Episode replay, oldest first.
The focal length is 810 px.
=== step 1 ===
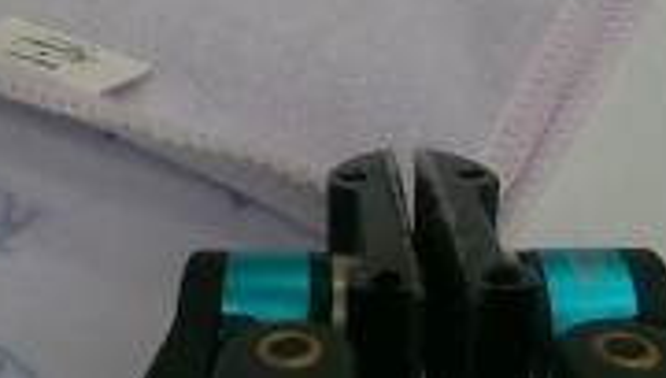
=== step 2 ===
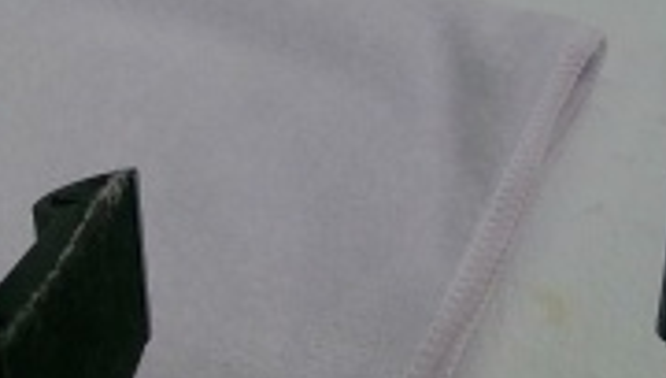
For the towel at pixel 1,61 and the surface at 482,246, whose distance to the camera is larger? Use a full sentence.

Comparing the surface at 482,246 and the towel at pixel 1,61, the more distant object is the towel at pixel 1,61.

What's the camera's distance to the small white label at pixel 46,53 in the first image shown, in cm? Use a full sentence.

Looking through the camera, the small white label at pixel 46,53 in the first image shown is about 14.4 cm away.

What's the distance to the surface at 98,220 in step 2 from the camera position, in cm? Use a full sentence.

The camera sees the surface at 98,220 in step 2 at a depth of 9.2 cm.

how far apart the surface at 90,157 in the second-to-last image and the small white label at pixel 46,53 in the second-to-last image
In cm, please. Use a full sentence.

The 3D distance between the surface at 90,157 in the second-to-last image and the small white label at pixel 46,53 in the second-to-last image comes to 2.4 cm.

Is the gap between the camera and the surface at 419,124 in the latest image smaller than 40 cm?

Yes

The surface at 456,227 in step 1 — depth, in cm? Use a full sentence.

The camera sees the surface at 456,227 in step 1 at a depth of 8.6 cm.

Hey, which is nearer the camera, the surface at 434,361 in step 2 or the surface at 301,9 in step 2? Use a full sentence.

Of the surface at 301,9 in step 2 and the surface at 434,361 in step 2, the one nearer the lens is the surface at 434,361 in step 2.

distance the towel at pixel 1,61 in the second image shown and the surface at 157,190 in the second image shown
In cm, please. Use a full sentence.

Measured in 3D, the distance from the towel at pixel 1,61 in the second image shown to the surface at 157,190 in the second image shown is 8.4 cm.

